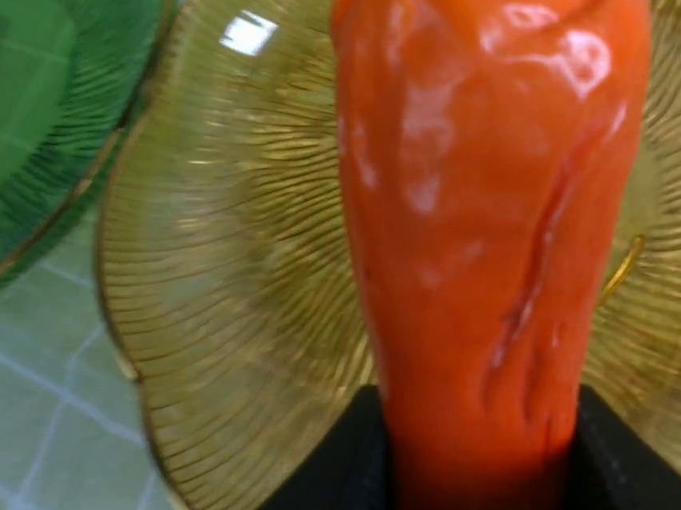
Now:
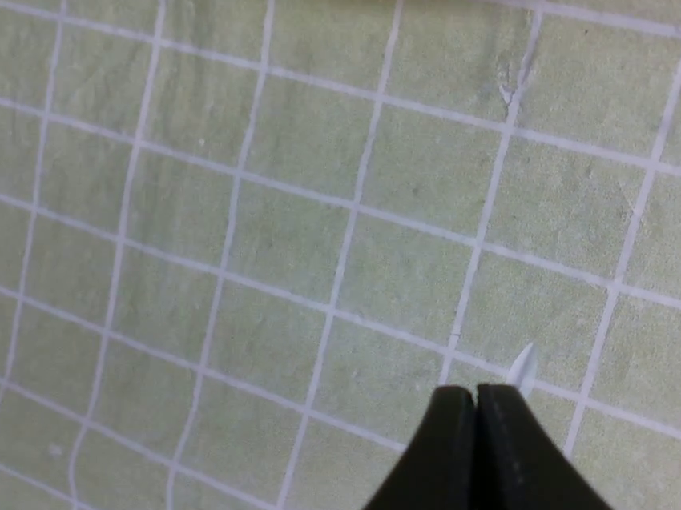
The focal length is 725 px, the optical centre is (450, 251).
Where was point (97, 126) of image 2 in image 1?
out of view
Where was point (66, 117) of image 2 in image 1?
out of view
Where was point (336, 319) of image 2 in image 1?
out of view
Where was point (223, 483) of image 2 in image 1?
out of view
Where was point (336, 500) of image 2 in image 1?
out of view
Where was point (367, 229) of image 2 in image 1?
out of view
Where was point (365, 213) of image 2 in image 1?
out of view
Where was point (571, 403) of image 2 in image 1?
out of view
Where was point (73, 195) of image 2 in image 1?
out of view
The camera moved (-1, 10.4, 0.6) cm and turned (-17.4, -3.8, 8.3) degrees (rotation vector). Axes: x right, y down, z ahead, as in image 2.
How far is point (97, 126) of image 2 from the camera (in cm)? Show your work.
In image 1: out of view, so can't triangulate
Depth by eye ≈ 29.7 cm
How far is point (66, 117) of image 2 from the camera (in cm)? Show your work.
In image 1: out of view, so can't triangulate
Depth by eye ≈ 30.1 cm
